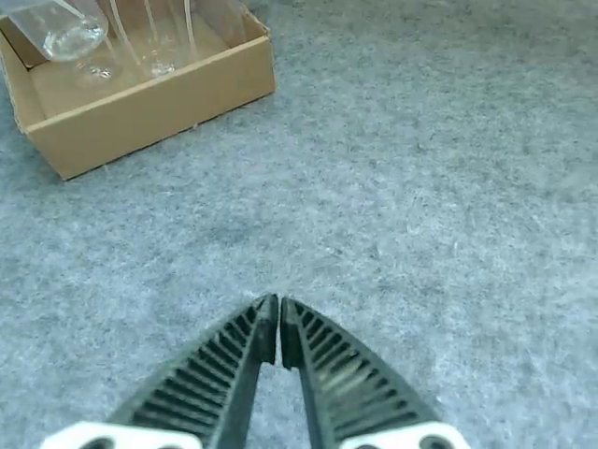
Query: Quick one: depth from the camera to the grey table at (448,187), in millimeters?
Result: 236 millimeters
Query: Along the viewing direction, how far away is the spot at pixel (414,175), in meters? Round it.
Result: 0.24 meters
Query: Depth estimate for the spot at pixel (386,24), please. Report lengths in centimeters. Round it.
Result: 34 centimeters
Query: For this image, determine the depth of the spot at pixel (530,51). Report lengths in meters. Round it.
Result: 0.30 meters
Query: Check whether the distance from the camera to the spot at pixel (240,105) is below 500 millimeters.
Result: yes
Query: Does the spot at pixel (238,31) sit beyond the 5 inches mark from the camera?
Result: yes
